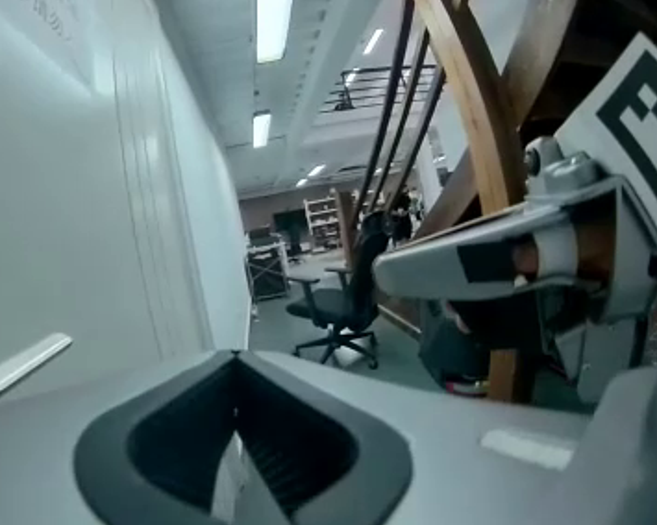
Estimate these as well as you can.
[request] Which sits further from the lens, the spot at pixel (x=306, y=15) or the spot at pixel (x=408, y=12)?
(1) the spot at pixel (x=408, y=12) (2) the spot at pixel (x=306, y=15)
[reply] (2)
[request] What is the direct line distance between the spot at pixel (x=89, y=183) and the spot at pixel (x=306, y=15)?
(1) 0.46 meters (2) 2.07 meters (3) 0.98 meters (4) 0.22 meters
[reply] (2)
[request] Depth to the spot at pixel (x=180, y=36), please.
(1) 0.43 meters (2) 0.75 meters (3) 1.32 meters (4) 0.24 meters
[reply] (3)
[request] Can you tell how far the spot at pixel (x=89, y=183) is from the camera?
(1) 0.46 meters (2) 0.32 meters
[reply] (2)
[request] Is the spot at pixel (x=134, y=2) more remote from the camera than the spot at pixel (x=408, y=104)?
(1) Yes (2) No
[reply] (2)
